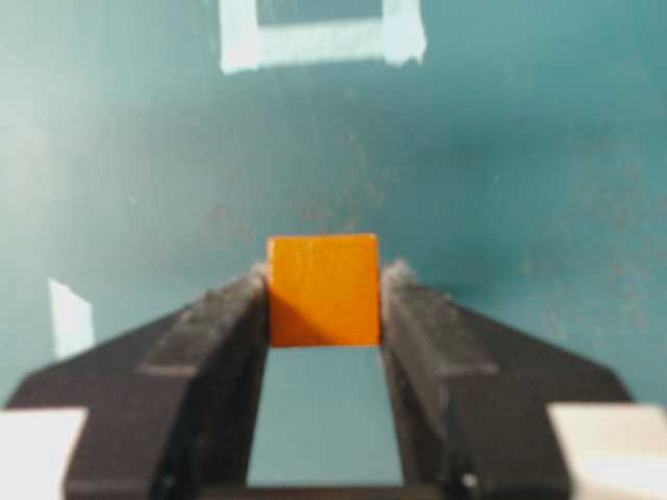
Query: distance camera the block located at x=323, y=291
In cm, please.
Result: Approximately 14.5 centimetres.
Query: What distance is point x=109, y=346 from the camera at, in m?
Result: About 0.099 metres from the camera.
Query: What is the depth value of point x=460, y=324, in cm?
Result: It's roughly 11.0 centimetres from the lens.
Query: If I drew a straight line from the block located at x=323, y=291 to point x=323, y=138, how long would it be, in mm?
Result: approx 80 millimetres
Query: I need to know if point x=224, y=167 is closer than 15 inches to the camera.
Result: yep
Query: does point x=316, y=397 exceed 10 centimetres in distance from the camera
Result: yep
